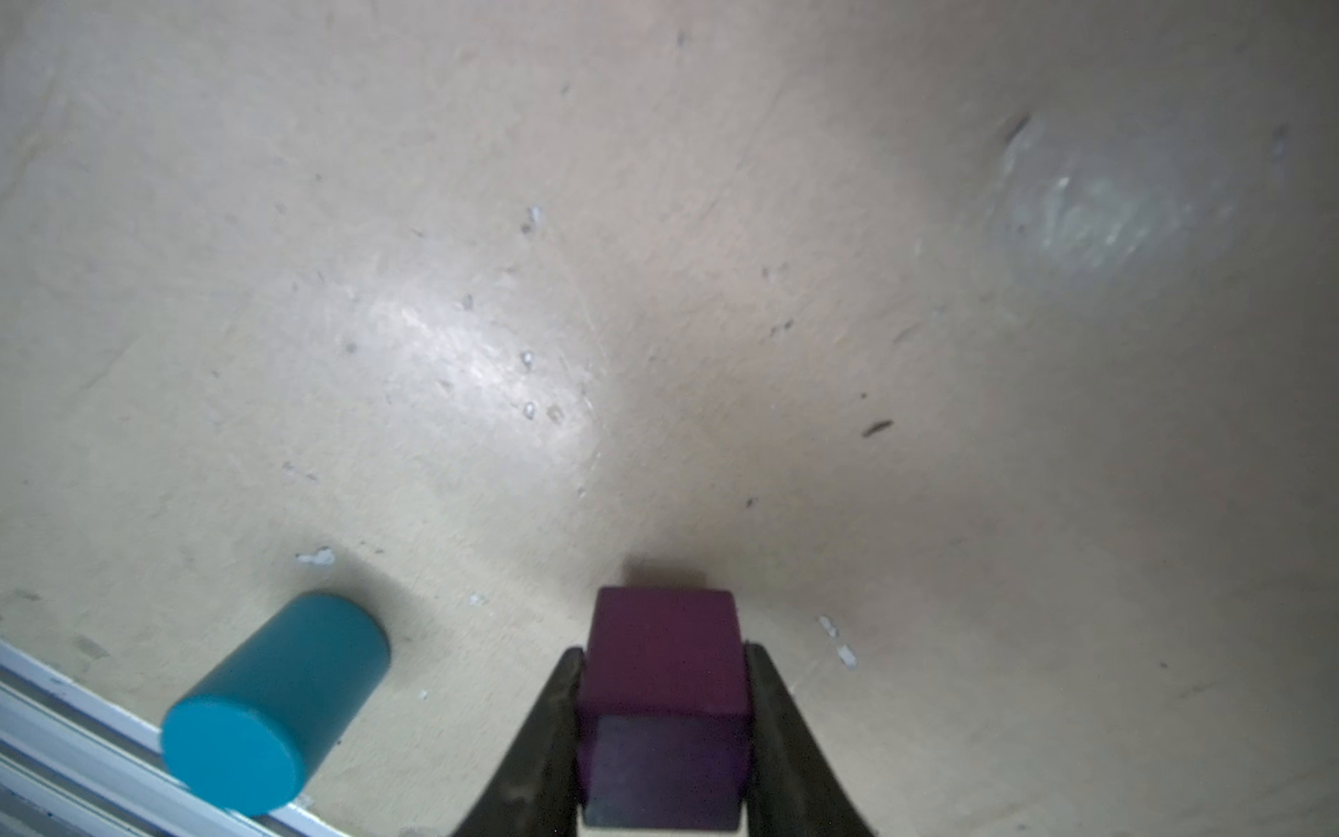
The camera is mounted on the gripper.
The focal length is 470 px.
<question>Would a ruler show the teal cylinder as wider than 60 mm?</question>
<answer>No</answer>
<question>Estimate the distance between the camera and the purple cube.</question>
<answer>80 mm</answer>
